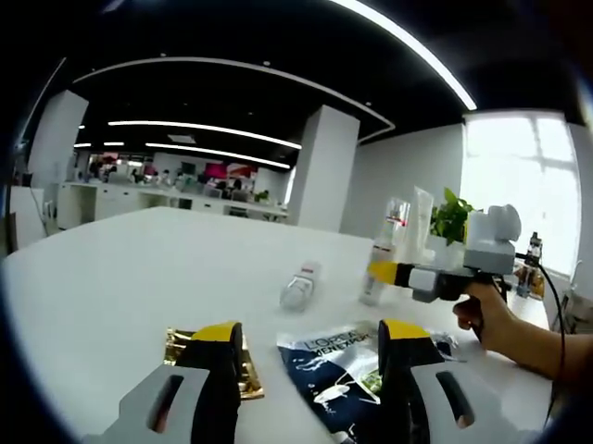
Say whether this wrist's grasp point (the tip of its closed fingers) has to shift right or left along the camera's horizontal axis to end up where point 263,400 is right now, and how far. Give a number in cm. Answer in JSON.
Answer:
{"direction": "left", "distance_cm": 2.3}

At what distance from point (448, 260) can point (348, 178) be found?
2442mm

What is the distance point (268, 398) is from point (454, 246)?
922mm

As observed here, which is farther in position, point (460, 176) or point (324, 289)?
point (460, 176)

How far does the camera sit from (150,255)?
24.0 centimetres

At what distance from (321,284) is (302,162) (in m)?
2.961

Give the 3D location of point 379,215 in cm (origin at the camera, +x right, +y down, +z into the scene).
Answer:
(125.5, -31.9, 319.5)

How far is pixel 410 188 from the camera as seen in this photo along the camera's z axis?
8.569ft

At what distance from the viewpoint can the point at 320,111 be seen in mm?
2679

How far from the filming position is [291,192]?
3.186m

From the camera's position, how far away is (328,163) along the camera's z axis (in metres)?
2.794

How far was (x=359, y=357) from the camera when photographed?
0.448ft

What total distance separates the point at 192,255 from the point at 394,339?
32.3 centimetres

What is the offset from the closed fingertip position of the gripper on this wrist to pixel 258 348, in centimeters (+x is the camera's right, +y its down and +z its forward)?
(-3.6, 4.1, 1.0)

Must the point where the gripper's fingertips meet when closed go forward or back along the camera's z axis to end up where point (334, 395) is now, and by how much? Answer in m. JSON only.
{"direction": "back", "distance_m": 0.030}

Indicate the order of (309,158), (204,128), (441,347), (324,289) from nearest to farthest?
(441,347)
(324,289)
(309,158)
(204,128)

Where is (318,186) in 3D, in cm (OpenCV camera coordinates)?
(17.8, -69.0, 280.6)

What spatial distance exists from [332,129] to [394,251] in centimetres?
297.2

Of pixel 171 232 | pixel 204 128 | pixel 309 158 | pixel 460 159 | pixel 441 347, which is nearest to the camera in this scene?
pixel 441 347

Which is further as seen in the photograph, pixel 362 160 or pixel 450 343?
pixel 362 160

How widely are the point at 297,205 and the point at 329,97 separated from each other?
178.6cm

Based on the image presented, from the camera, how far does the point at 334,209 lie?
2.959 m

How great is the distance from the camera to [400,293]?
1.026 feet

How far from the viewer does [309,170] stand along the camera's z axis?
107.22 inches

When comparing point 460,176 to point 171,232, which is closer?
point 171,232

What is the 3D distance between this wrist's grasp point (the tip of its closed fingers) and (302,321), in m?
0.077

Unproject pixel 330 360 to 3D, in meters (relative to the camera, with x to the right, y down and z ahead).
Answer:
(0.019, 0.100, 0.131)
